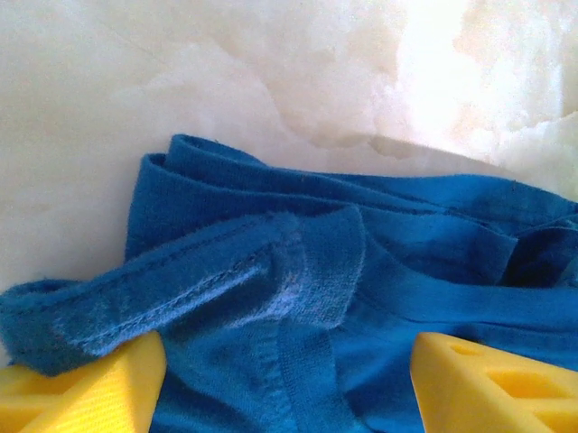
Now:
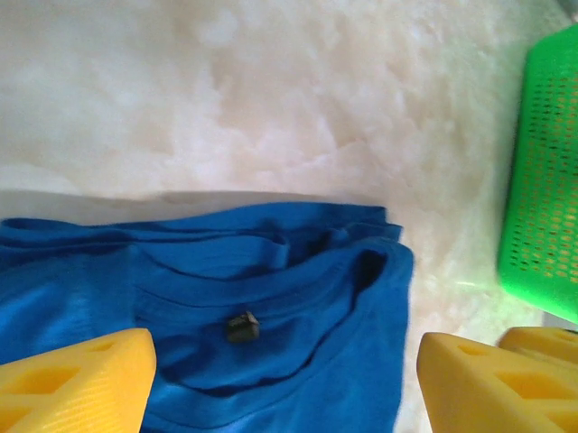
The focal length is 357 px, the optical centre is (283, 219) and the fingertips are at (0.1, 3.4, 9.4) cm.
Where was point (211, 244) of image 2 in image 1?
[429, 222]
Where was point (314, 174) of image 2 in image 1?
[530, 146]
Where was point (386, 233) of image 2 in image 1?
out of view
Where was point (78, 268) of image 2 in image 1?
[293, 236]
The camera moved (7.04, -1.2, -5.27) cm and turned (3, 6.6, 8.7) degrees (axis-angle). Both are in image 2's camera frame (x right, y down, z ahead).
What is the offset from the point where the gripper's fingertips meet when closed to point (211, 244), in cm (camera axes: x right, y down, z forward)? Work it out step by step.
Match in image 1: (429, 222)
Lens distortion: small
With the camera's turn undone = (429, 222) rotated by (-3, -6.6, -8.7) degrees = (383, 222)
Parallax in x = 383 - 211 = 172 px
Pixels from centre = 383 - 283 = 100 px
Depth = (focal length × move right - pixels from centre × move ahead) / parallax = (357 × 7.04 - 100 × (-5.27)) / 172 = (2513.28 - (-527)) / 172 = 3040.28 / 172 = 17.7 cm
Right of the camera = (x - centre x) × depth / focal length = (211 - 283) × 17.7 / 357 = -3.6 cm
Down from the camera = (y - centre y) × depth / focal length = (244 - 219) × 17.7 / 357 = 1.2 cm
From the fingertips = (right, down, depth) - fingertips = (-3.6, 1.2, 17.7) - (0.1, 3.4, 9.4) = (-3.7, -2.2, 8.3) cm
Would the fingertips close on that exact spot? no
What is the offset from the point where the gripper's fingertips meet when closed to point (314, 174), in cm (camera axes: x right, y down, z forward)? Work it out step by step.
Match in image 1: (530, 146)
Lens distortion: small
With the camera's turn undone = (530, 146) rotated by (-3, -6.6, -8.7) degrees = (460, 139)
Parallax in x = 460 - 314 = 146 px
Pixels from centre = 460 - 283 = 177 px
Depth = (focal length × move right - pixels from centre × move ahead) / parallax = (357 × 7.04 - 177 × (-5.27)) / 146 = (2513.28 - (-932.79)) / 146 = 3446.07 / 146 = 23.6 cm
Right of the camera = (x - centre x) × depth / focal length = (314 - 283) × 23.6 / 357 = 2.0 cm
Down from the camera = (y - centre y) × depth / focal length = (174 - 219) × 23.6 / 357 = -3.0 cm
From the fingertips = (right, down, depth) - fingertips = (2.0, -3.0, 23.6) - (0.1, 3.4, 9.4) = (1.9, -6.4, 14.2) cm
Would the fingertips close on that exact spot? no
